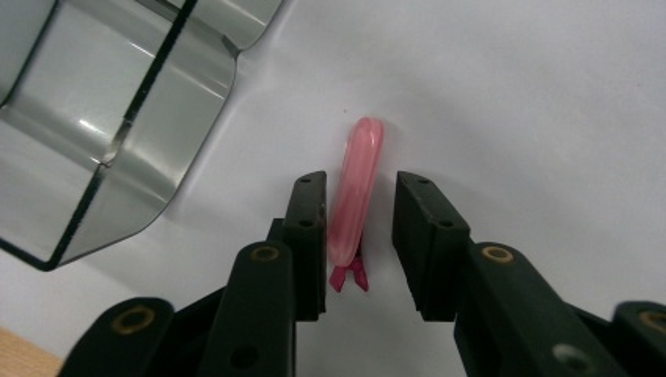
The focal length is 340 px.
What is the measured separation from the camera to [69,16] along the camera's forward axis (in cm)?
10.8

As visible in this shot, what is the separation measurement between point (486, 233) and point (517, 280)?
2.27 inches

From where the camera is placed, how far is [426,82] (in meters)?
0.111

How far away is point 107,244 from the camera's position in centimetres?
11.6

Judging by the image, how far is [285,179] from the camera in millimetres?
114

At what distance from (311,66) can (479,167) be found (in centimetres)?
6.5

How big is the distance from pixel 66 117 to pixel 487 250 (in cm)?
13.1

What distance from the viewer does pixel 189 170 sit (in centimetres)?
11.4

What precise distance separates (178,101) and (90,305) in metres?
0.077

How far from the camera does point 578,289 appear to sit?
117 millimetres

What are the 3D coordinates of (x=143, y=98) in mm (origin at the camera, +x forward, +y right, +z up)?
(69, -38, 18)

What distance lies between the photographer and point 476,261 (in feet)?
0.219

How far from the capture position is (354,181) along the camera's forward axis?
0.350 feet

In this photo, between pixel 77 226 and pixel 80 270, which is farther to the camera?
pixel 80 270

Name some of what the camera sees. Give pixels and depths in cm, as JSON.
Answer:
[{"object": "box", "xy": [101, 134], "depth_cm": 11.2}, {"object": "mat", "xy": [509, 95], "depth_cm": 11.2}]

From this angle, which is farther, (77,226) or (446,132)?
(446,132)

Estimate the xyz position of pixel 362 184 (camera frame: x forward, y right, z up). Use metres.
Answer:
(0.102, 0.009, 0.001)
